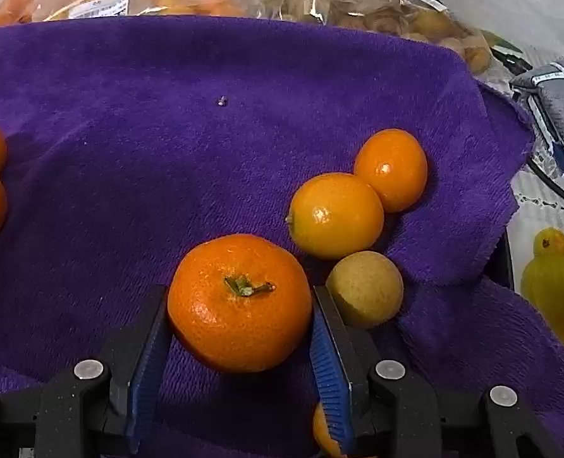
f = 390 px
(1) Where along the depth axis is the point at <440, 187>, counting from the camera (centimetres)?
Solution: Maybe 15.6 centimetres.
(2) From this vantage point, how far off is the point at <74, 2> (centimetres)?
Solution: 22.1 centimetres, roughly.
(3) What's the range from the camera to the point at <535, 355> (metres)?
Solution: Somewhere near 0.096 metres.
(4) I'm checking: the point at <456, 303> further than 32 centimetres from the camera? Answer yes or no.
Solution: No.
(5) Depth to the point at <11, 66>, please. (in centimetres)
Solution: About 20.8 centimetres.
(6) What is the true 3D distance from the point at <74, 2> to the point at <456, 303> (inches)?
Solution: Straight line: 12.0 inches.
